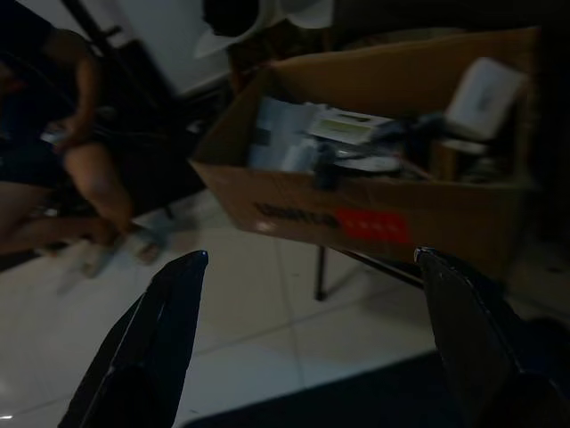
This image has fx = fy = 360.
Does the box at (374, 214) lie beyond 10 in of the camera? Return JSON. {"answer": true}
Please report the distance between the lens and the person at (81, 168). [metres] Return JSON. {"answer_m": 1.100}
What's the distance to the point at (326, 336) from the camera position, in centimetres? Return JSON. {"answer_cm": 90.7}
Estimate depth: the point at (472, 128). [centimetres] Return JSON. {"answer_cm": 51.6}
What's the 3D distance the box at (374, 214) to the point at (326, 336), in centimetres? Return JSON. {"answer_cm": 56.4}
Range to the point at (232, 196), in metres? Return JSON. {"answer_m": 0.576}
